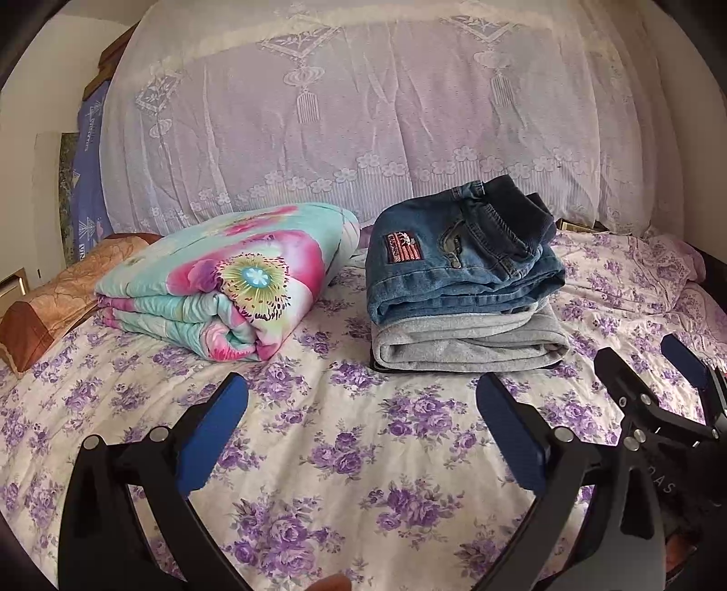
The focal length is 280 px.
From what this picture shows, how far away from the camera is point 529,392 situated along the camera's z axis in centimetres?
25.1

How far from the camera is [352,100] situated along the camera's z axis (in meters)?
0.517

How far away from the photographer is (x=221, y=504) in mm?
141

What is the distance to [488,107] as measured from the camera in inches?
18.00

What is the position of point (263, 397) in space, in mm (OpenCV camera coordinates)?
(-94, 95, 245)

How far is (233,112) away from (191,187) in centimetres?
24.2

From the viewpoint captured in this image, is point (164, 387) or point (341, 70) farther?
point (341, 70)

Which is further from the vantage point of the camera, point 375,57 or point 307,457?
point 375,57

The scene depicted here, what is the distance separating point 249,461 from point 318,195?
581mm

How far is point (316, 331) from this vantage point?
36.9cm

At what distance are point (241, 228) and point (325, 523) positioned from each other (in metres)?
0.458

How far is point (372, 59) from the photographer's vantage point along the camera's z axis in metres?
0.466

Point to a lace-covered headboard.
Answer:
(364, 114)

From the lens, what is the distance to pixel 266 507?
0.153m

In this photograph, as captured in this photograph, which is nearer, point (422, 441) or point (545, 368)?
point (422, 441)

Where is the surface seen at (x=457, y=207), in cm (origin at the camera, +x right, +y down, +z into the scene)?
(11.8, -11.2, 31.8)

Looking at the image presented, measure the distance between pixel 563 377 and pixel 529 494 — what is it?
173mm

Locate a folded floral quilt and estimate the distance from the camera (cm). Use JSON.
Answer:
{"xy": [227, 282], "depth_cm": 27.6}

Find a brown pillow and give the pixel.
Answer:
(59,296)

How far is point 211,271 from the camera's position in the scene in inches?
11.21

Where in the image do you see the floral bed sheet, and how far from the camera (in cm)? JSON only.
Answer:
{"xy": [364, 455], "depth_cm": 20.5}
